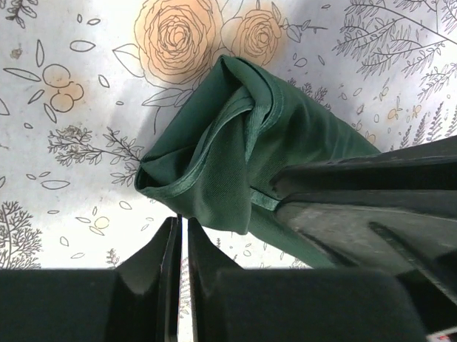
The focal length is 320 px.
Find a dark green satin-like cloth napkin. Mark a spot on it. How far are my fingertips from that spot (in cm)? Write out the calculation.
Where the fingertips would meet: at (182, 220), depth ~ 14.9 cm
Dark green satin-like cloth napkin: at (249, 128), depth ~ 14.2 cm
Ahead = object depth - fingertip depth = 14.2 - 14.9 = -0.7 cm
Right of the fingertips ~ 3.0 cm
Down from the fingertips ~ -4.2 cm
Straight-line distance = sqrt(ahead**2 + right**2 + down**2) = sqrt((-0.7)**2 + 3.0**2 + (-4.2)**2) = 5.2 cm
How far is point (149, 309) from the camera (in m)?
0.065
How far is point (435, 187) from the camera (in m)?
0.127
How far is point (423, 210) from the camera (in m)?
0.103
